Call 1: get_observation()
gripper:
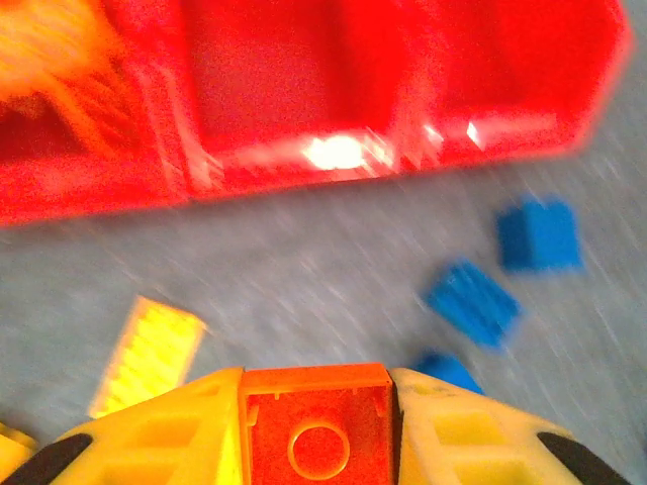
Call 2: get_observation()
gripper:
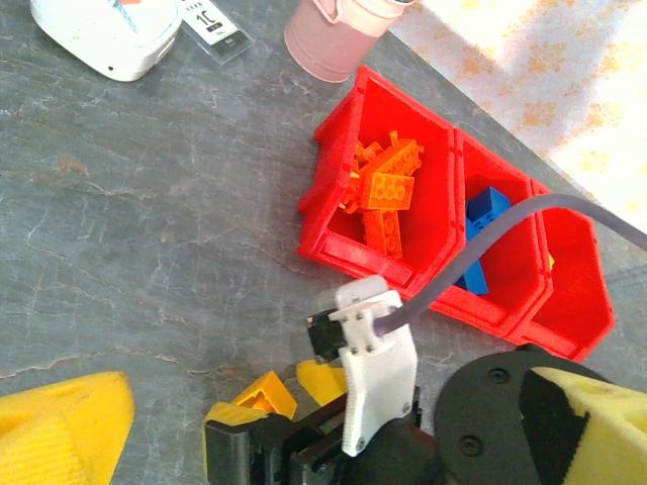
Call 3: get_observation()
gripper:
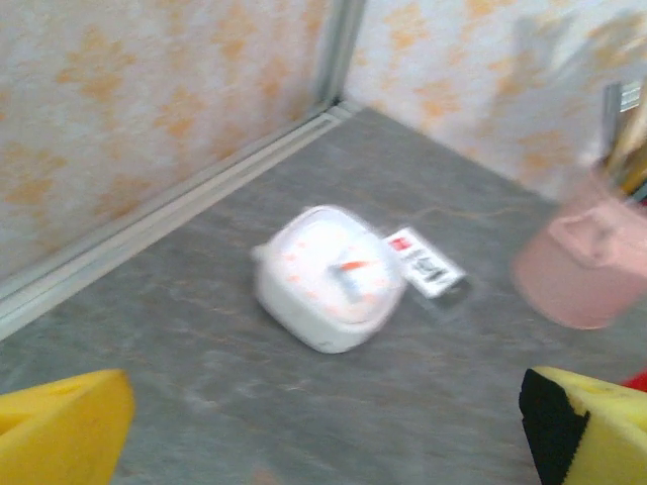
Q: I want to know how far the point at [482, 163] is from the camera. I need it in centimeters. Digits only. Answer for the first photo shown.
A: 27.1
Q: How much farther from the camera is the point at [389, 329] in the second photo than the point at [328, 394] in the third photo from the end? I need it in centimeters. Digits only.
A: 10.1
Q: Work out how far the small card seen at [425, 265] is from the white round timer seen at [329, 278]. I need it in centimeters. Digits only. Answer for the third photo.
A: 10.3
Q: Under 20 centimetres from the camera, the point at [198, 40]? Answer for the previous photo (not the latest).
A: No.
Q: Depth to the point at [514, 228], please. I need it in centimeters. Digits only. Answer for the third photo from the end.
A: 24.6
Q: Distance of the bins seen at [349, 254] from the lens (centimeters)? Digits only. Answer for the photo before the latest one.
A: 32.8
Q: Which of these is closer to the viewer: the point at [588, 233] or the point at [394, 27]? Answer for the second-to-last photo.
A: point at [588, 233]
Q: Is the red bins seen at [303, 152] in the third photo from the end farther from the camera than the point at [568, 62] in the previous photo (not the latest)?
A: No.
